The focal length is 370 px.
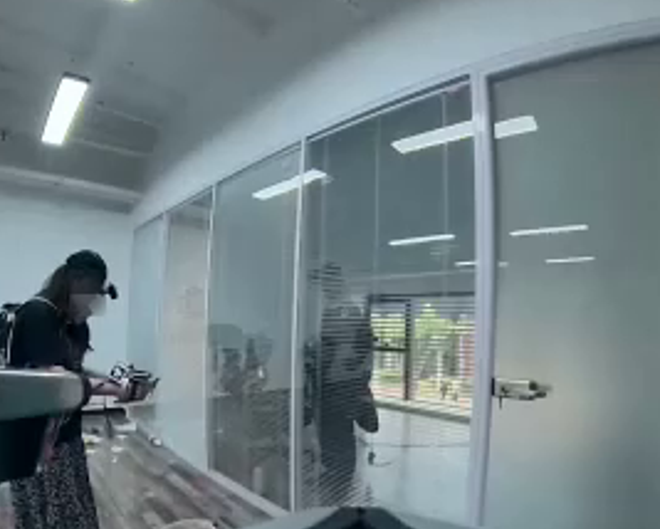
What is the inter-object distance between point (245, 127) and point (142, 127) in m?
2.166

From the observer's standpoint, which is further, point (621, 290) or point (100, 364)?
point (100, 364)

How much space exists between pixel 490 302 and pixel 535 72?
2.946 ft

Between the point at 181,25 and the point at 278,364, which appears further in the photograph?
the point at 181,25

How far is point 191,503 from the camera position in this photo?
2.015 meters

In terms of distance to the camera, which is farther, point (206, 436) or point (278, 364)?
point (206, 436)

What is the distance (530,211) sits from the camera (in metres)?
1.219

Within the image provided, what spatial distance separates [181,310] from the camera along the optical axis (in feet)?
9.674

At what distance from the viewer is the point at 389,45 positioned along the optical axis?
5.709 feet

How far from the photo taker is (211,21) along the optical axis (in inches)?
103.17

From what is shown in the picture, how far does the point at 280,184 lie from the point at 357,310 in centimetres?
94.6

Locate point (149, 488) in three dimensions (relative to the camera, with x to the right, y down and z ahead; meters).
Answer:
(-1.258, 1.461, 2.152)

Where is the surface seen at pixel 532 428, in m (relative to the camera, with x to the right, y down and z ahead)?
(0.698, 0.558, 1.097)

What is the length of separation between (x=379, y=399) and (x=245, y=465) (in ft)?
3.868

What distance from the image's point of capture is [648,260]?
3.003 ft

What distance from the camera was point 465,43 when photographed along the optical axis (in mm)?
1438

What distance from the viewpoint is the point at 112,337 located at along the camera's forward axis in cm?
389.7

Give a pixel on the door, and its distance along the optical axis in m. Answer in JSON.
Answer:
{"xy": [609, 330], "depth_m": 0.977}
